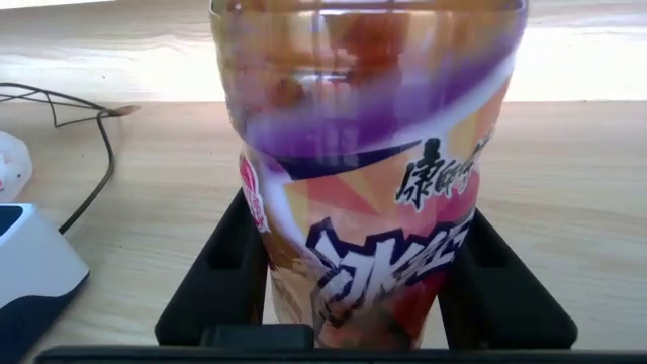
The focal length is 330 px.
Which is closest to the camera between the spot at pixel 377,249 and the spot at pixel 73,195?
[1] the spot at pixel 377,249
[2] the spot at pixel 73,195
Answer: 1
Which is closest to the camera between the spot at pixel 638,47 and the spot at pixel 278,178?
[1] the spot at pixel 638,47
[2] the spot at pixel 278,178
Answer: 2
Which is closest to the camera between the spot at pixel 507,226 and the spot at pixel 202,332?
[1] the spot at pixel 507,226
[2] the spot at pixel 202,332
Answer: 2
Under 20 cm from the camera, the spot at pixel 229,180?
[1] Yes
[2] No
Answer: 2
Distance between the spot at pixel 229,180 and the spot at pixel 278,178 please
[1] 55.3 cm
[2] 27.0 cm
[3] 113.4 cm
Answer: 2
